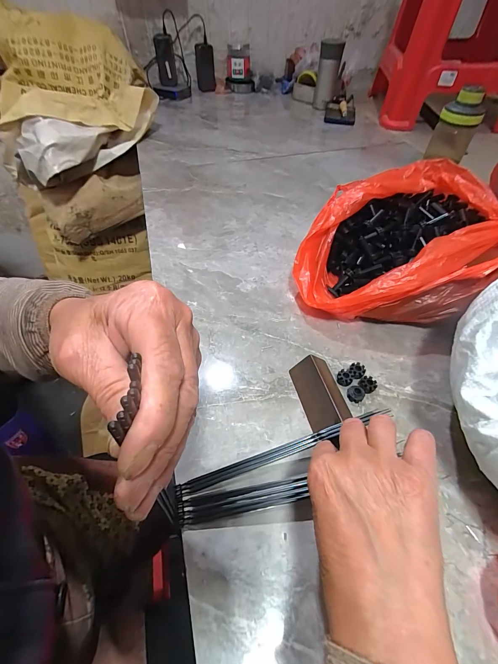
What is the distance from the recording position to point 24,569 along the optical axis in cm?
20.6

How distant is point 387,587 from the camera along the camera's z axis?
0.154m

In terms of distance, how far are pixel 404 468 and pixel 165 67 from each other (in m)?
1.634

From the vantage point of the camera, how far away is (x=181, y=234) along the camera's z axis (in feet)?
1.907

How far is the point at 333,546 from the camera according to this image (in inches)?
7.00

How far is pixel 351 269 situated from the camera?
460 millimetres

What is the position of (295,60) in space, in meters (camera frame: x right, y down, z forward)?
(0.190, -1.120, 1.246)

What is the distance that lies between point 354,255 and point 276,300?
14.0cm

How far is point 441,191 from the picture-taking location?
507mm

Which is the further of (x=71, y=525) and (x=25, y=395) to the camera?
(x=25, y=395)

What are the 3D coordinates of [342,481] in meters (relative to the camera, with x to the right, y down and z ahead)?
(0.061, 0.097, 0.197)

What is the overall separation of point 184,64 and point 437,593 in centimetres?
172.9

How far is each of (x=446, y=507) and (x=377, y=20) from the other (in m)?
1.752

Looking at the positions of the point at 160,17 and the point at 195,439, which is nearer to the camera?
the point at 195,439

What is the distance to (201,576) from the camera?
0.255 meters

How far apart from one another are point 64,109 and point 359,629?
1137mm

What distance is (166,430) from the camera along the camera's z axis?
0.122 metres

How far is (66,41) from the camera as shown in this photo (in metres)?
1.027

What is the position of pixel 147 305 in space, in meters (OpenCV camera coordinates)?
(-0.049, -0.013, 0.145)

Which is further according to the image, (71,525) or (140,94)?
(140,94)

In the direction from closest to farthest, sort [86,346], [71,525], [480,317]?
[86,346], [480,317], [71,525]

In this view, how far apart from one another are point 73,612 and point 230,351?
13.24 inches

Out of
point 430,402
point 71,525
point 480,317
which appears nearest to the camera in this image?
point 480,317
